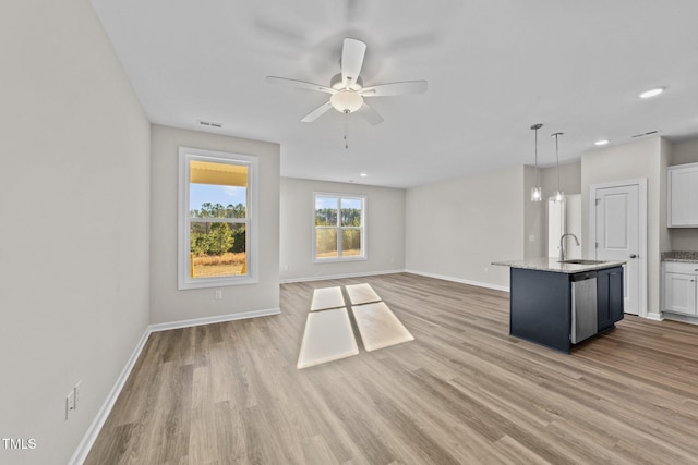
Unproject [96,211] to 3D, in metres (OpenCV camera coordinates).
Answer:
(-1.65, -0.14, 1.83)

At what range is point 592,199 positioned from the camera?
4754mm

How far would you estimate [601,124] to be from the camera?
366cm

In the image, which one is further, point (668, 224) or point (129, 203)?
point (668, 224)

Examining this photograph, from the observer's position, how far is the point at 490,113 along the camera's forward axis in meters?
3.32

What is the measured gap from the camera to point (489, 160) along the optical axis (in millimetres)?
5504

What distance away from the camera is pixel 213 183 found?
4129 millimetres

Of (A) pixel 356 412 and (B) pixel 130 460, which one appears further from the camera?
(A) pixel 356 412

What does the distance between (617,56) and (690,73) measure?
88 cm

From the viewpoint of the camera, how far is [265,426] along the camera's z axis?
188 centimetres

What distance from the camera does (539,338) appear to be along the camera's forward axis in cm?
327

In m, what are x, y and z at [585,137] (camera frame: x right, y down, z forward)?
(3.52, -1.41, 4.16)

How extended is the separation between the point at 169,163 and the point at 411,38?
336cm

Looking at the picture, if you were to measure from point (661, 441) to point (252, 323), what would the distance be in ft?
13.1

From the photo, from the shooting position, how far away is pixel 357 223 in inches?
325

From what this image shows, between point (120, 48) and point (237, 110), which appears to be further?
point (237, 110)

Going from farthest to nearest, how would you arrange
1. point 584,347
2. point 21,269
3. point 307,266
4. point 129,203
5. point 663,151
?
point 307,266
point 663,151
point 584,347
point 129,203
point 21,269

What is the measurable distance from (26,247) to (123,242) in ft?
4.73

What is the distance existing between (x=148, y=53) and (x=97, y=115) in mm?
750

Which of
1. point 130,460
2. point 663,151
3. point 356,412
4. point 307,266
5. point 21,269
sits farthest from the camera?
point 307,266

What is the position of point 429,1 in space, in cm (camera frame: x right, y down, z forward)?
(49, -141, 171)

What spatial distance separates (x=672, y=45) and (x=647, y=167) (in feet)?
9.86

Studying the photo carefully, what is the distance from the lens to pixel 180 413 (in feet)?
6.59
